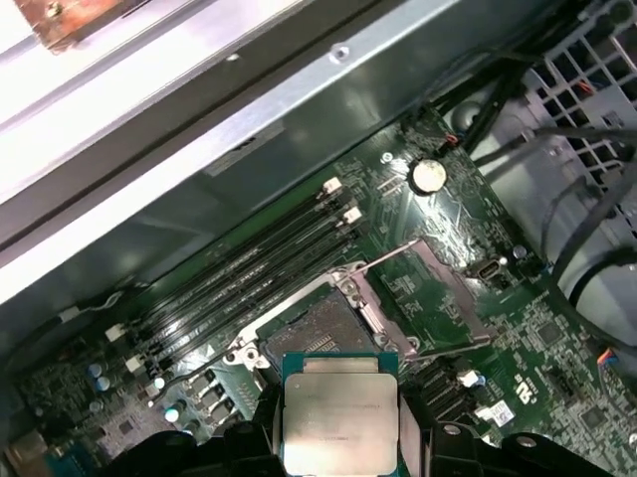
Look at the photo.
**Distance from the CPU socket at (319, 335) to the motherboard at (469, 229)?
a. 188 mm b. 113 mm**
b

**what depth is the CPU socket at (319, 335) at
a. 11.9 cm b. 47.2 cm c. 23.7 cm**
c

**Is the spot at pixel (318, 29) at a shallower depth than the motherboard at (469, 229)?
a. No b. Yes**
b

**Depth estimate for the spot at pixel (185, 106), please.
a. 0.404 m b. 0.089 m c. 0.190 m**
b

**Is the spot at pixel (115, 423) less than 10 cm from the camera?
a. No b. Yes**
a

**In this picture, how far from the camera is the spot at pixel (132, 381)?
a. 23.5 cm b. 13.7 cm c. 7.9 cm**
a

